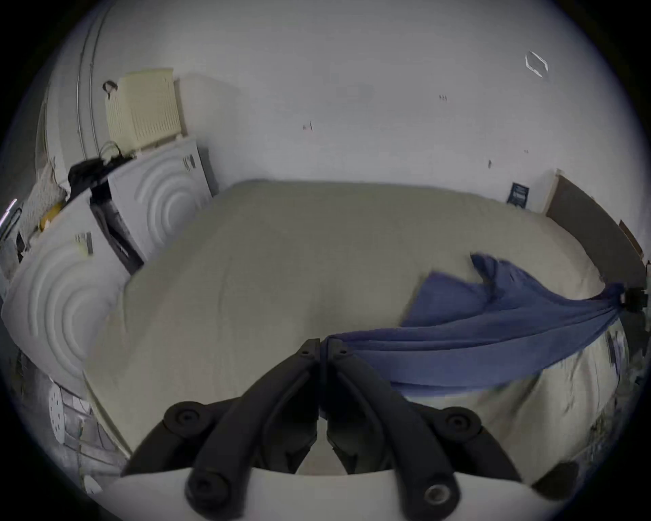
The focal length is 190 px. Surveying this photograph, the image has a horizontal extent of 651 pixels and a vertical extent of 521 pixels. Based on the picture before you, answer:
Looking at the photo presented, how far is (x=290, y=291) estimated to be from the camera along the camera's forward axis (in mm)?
372

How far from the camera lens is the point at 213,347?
28.3 centimetres

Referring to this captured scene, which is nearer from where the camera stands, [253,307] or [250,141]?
[253,307]

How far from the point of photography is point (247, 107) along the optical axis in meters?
0.721

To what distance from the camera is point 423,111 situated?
63.3 centimetres

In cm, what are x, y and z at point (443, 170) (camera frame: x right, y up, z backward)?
(60.4, 46.7, -79.8)

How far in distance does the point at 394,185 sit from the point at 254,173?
0.757 m

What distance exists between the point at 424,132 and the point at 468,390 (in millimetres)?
984

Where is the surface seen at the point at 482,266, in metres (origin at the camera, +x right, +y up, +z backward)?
(0.386, -0.013, -0.373)

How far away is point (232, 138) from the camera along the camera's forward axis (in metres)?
0.840

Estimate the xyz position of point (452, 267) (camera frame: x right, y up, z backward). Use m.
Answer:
(0.301, -0.015, -0.397)

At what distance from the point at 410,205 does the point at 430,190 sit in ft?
0.830

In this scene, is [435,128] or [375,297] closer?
[375,297]

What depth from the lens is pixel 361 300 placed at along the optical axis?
348 millimetres

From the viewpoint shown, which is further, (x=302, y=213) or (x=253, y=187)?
(x=253, y=187)

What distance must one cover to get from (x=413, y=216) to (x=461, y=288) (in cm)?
31.8

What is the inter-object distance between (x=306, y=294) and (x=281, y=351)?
0.121 metres

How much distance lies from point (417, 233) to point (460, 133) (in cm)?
69.1

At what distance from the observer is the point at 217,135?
827 mm

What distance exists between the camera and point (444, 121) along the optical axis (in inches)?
25.07

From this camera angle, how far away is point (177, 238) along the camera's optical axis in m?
0.560

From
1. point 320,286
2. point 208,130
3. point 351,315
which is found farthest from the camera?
point 208,130

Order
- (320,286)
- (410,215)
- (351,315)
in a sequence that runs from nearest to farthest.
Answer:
(351,315), (320,286), (410,215)
